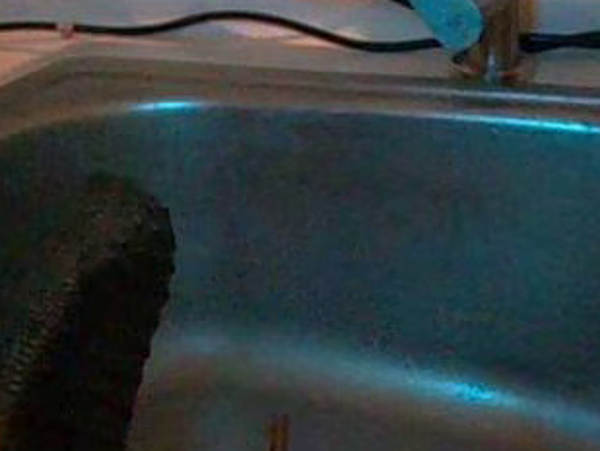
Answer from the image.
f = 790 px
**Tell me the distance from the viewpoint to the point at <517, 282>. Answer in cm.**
39.2

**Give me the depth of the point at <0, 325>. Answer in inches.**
2.8

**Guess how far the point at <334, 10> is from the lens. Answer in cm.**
46.4

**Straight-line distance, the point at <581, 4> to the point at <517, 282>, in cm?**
15.9

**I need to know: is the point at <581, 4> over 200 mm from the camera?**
Yes.

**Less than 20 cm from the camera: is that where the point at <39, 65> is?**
No.

